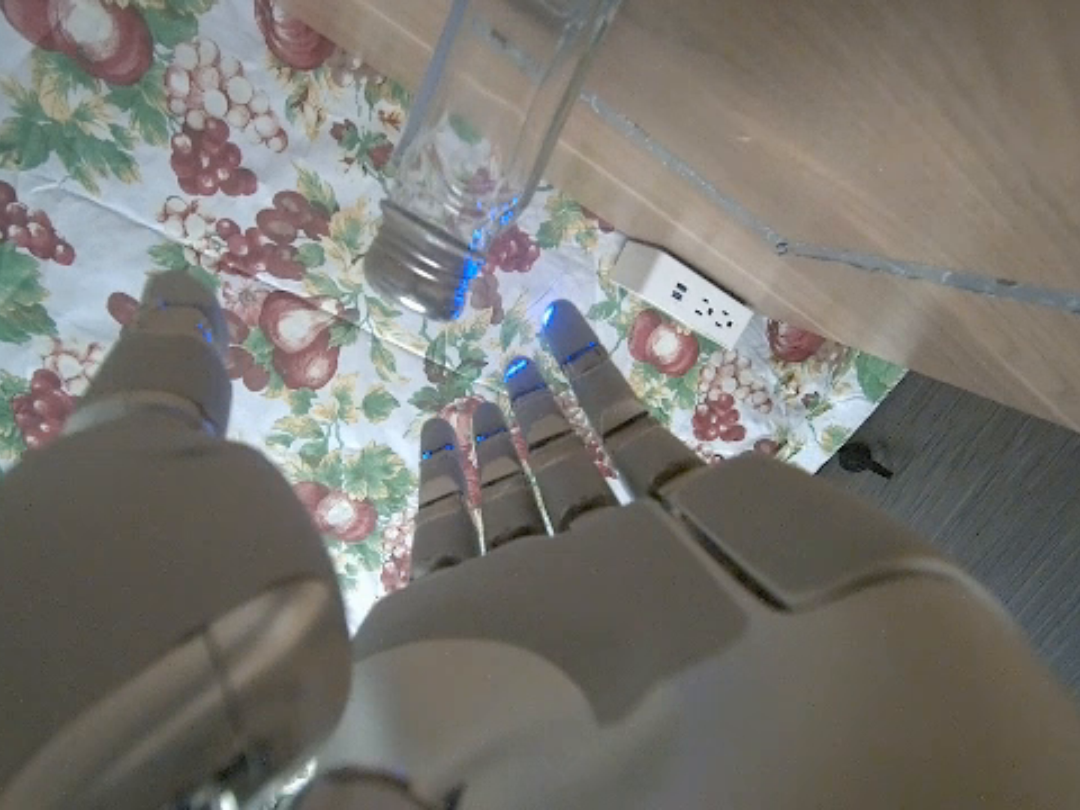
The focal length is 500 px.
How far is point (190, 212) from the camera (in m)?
0.423
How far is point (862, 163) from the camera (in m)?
0.156
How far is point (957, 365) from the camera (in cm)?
31.6
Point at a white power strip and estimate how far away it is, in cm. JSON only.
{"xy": [651, 273], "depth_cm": 48.9}
